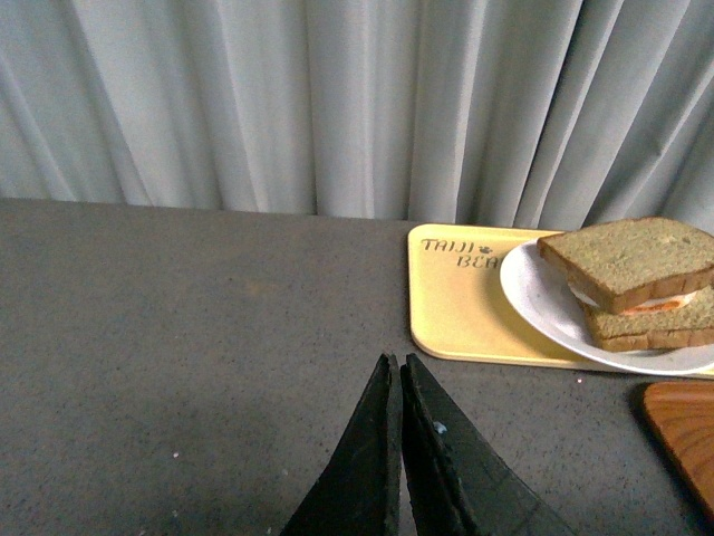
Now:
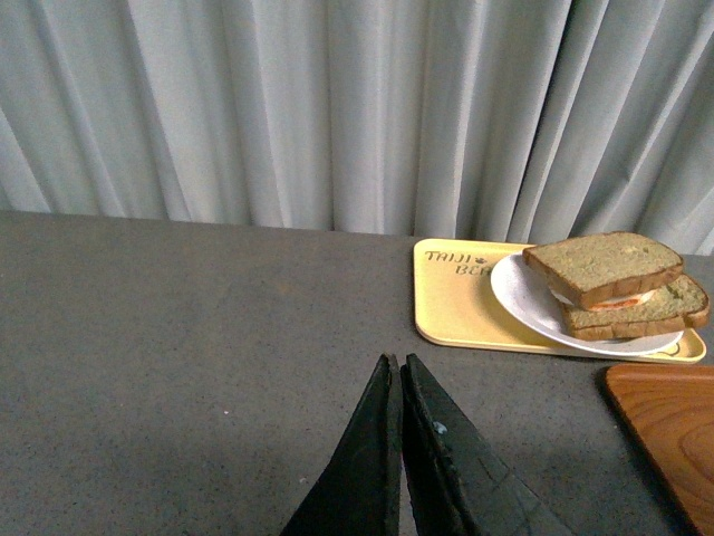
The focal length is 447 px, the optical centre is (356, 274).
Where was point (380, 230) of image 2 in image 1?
[370, 214]
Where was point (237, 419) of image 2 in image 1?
[187, 463]
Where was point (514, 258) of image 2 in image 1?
[527, 248]
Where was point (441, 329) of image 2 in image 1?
[441, 339]
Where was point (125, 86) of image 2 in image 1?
[61, 45]
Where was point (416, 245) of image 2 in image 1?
[411, 232]
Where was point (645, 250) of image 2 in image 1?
[685, 240]
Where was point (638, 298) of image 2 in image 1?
[679, 300]
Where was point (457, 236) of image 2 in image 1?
[458, 220]
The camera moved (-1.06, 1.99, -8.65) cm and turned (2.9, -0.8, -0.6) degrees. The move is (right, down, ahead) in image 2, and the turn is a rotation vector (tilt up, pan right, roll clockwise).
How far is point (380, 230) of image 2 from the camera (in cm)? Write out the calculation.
Match in image 1: (370, 214)
Lens distortion: small
With the camera's turn undone = (370, 214) rotated by (-2.9, 0.8, 0.6) degrees = (377, 237)
Shift in y = 237 - 230 = 7 px, too small to triangulate
Estimated depth ≈ 69.9 cm
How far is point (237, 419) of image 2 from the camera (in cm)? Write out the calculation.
Match in image 1: (187, 463)
Lens distortion: small
With the camera's turn undone = (187, 463) rotated by (-2.9, 0.8, 0.6) degrees = (188, 487)
Shift in y = 487 - 419 = 68 px
Pixels from centre = 487 - 274 = 213 px
Depth = (focal length * move down - pixels from centre * move ahead) / shift = (447 * 1.99 - 213 * (-8.65)) / 68 = (889.53 - (-1842.45)) / 68 = 2731.98 / 68 = 40.2 cm
